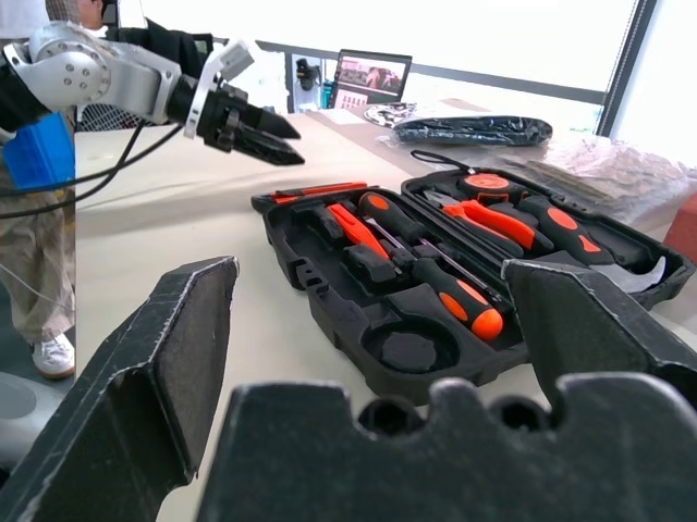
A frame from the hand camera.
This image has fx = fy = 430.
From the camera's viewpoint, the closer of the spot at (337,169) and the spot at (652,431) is the spot at (652,431).
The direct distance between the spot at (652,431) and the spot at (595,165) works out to 570mm.
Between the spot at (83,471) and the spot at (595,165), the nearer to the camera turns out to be the spot at (83,471).
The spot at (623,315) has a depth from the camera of 65mm.
